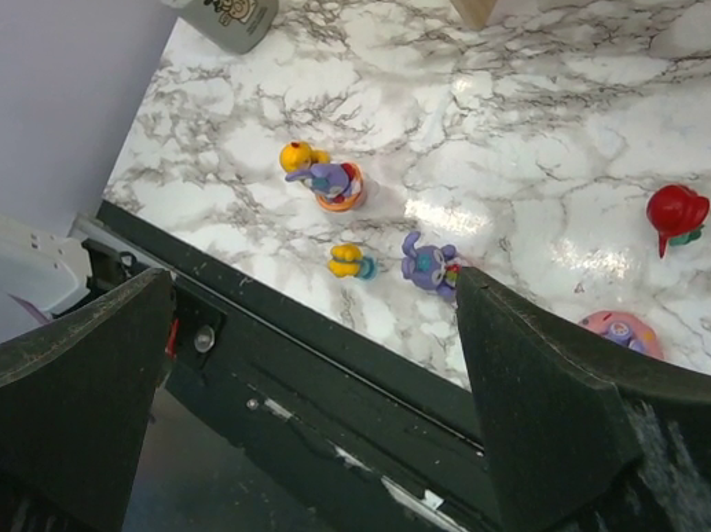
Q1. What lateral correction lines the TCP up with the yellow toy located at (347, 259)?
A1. 0.019m right

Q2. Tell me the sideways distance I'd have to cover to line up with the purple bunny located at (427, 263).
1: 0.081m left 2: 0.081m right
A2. 2

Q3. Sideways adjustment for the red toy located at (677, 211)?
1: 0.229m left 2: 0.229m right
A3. 2

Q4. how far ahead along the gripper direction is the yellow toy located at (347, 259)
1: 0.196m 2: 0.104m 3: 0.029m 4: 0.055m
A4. 1

